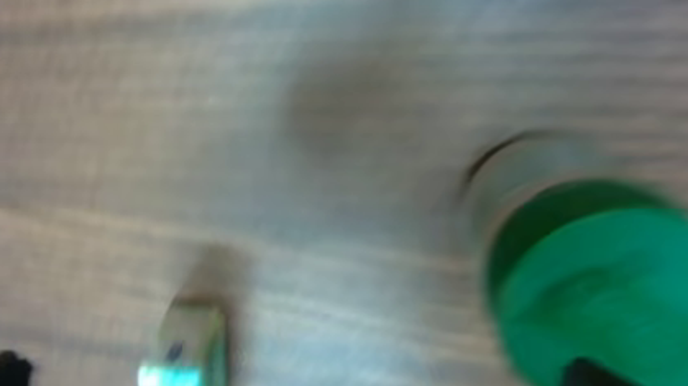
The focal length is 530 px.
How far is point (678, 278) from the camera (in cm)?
13.8
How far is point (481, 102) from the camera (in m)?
0.21
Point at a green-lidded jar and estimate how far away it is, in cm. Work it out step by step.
Location: (618, 289)
Opposite edges: (517, 368), (660, 194)
Apparent size = √((660 - 517)² + (368 - 194)²) = 225 px
Real size ≈ 6.2 cm
Depth = focal length × real size / apparent size = 530 × 6.2 / 225 = 14.6 cm
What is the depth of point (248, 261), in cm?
25.1
